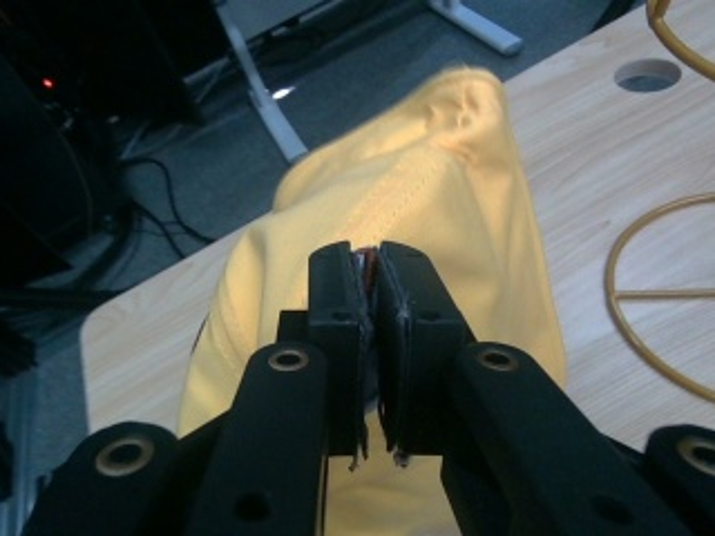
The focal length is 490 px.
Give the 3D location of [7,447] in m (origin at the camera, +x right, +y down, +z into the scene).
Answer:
(-0.816, 0.420, 1.062)

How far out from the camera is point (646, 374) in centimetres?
29.1

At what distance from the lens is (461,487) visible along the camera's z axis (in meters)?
0.08

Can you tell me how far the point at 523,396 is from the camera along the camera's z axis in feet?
0.22

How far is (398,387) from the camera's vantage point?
8.3cm

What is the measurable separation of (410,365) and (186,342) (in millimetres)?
344

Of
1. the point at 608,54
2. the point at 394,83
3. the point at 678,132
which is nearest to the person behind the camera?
the point at 678,132

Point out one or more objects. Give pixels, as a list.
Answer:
- yellow cloth [416, 188]

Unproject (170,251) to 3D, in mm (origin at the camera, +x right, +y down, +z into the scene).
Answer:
(-545, -49, 1375)

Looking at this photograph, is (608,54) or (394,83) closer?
(608,54)

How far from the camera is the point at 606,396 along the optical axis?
0.948 ft

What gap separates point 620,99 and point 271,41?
1854 mm

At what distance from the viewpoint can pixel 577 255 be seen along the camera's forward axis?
0.35 m

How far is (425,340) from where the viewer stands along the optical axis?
80 mm

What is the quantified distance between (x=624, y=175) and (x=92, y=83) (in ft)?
6.07

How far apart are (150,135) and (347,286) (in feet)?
6.39

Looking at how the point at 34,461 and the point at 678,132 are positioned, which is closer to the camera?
the point at 678,132

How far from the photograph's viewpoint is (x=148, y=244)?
1.42 metres
